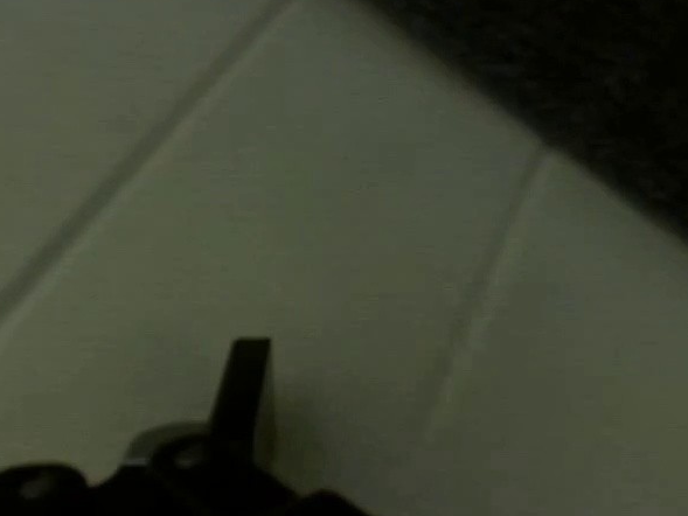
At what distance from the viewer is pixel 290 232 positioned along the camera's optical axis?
0.198m

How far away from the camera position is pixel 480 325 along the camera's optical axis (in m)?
0.197

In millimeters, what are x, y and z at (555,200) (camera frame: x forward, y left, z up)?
(220, -54, 15)

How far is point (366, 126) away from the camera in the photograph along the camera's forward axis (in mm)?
219

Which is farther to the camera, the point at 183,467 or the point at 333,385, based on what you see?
the point at 333,385

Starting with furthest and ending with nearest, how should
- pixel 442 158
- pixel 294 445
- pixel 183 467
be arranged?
pixel 442 158
pixel 294 445
pixel 183 467

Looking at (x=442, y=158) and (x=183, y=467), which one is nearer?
(x=183, y=467)

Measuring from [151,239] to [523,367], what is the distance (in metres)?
0.088

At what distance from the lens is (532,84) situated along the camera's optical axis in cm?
22.3

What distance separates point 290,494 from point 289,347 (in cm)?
8.2

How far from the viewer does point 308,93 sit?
220 mm

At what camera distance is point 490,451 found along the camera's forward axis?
7.14 inches

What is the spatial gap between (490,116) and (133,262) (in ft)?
0.339

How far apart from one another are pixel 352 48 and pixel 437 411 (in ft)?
0.338

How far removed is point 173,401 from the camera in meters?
0.172

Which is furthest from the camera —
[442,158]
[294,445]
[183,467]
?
[442,158]

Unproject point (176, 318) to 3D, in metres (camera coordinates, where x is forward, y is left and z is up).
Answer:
(0.181, 0.035, -0.013)

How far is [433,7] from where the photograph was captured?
0.226 meters

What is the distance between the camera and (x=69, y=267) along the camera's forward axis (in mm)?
182

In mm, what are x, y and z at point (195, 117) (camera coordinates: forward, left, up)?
(208, 36, 34)

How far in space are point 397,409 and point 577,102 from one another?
9.5cm

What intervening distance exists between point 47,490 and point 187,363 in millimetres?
71

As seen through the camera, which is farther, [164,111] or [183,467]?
[164,111]
